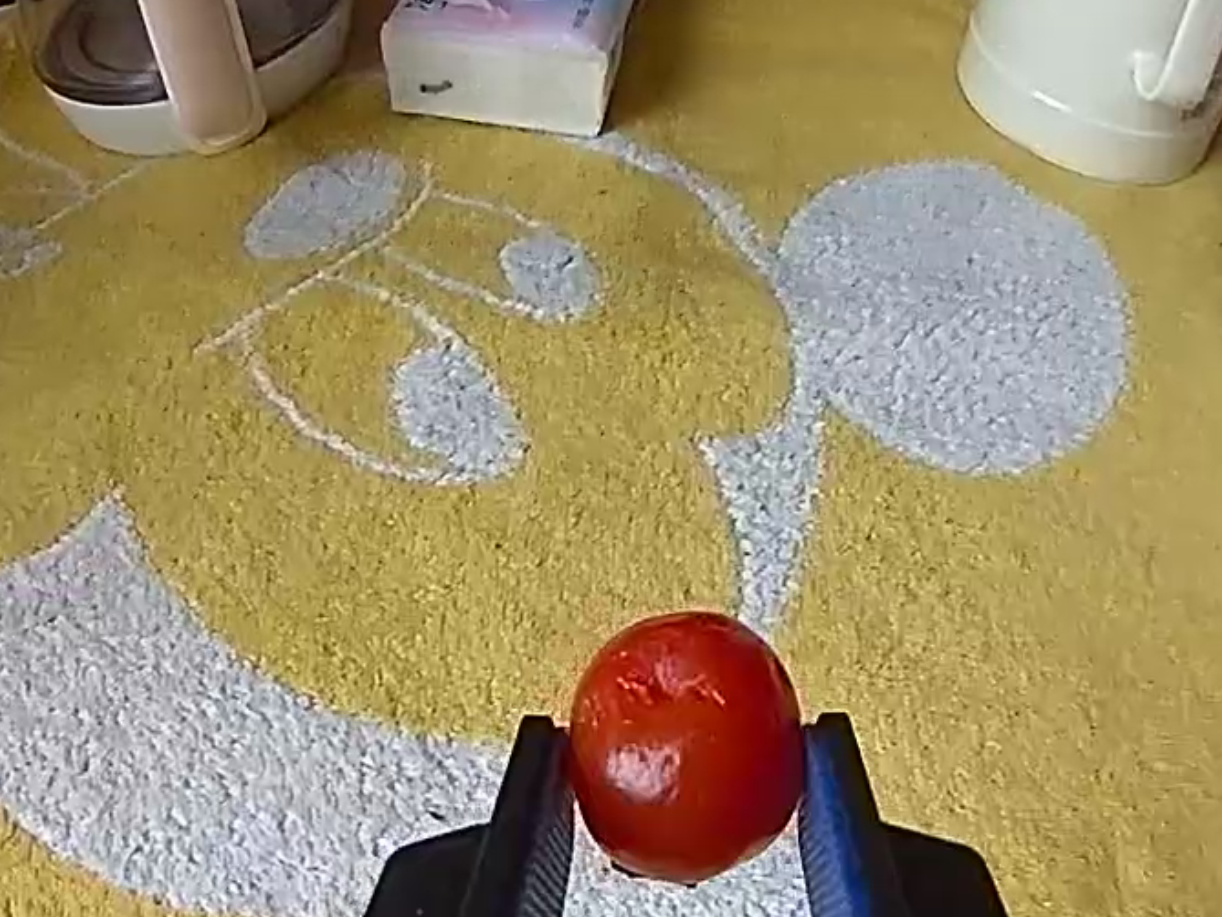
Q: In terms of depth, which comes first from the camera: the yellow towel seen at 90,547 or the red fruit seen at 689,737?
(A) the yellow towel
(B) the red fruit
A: B
